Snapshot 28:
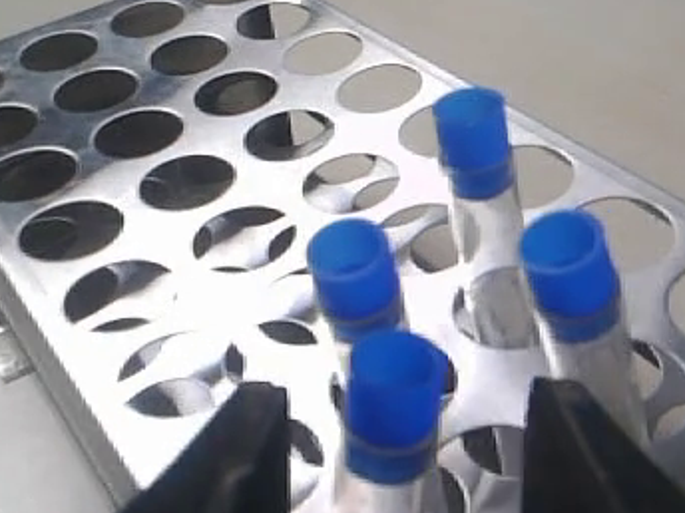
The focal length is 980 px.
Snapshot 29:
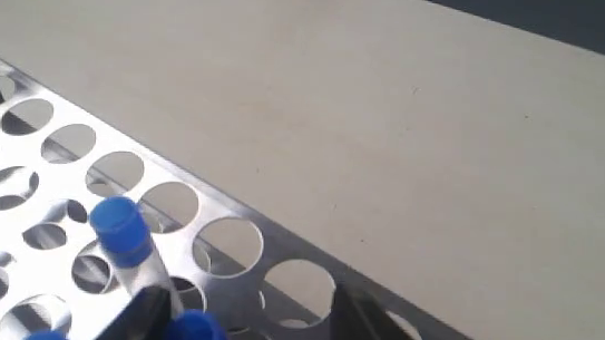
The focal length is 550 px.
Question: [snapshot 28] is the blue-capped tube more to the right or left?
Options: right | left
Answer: right

